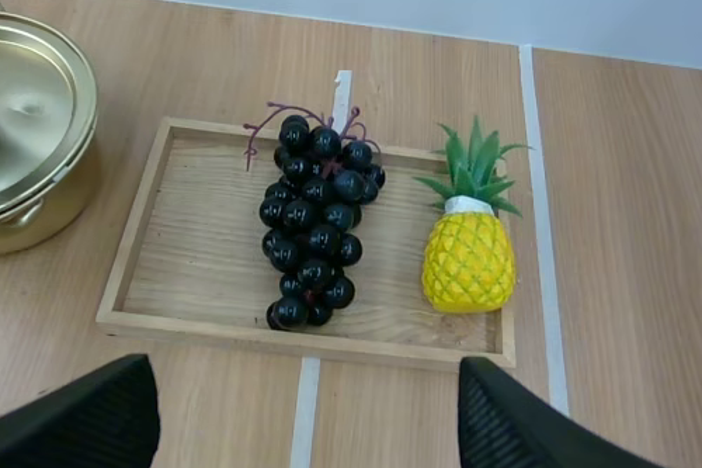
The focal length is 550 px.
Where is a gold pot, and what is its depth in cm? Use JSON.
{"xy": [4, 177], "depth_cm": 31.3}
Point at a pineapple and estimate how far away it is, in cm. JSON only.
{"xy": [469, 256], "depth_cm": 32.7}
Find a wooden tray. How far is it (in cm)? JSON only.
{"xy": [191, 277], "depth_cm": 36.2}
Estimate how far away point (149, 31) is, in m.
0.470
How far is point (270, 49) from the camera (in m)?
0.474
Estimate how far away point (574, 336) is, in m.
0.380
